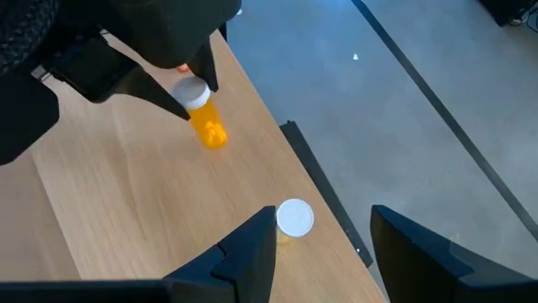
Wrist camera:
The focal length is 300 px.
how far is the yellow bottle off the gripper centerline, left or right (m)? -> 0.014 m left.
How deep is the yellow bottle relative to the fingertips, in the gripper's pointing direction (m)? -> ~0.082 m.
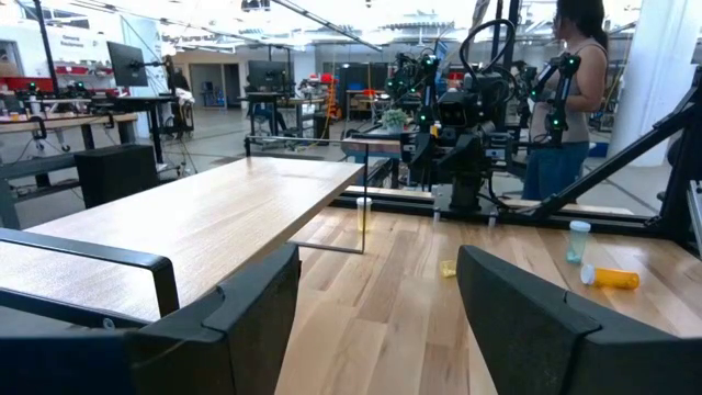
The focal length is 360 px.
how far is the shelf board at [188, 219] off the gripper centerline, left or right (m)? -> 0.145 m left.
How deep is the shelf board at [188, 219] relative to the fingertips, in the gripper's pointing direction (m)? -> ~0.167 m.
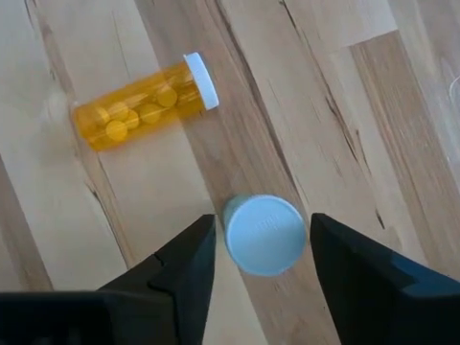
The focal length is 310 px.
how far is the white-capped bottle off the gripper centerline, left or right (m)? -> 0.003 m left.
